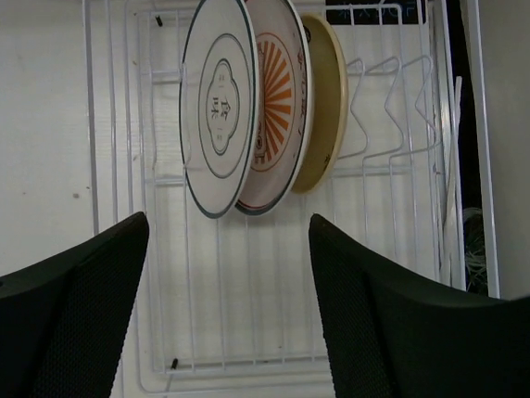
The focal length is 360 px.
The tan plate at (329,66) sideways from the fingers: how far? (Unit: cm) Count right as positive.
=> 6.9
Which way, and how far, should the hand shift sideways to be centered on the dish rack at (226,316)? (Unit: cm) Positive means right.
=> -1.3
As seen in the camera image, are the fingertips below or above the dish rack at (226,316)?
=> Above.
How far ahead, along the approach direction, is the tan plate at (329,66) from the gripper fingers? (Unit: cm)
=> 15.5
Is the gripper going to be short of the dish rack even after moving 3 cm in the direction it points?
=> Yes.
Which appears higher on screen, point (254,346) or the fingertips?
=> The fingertips.
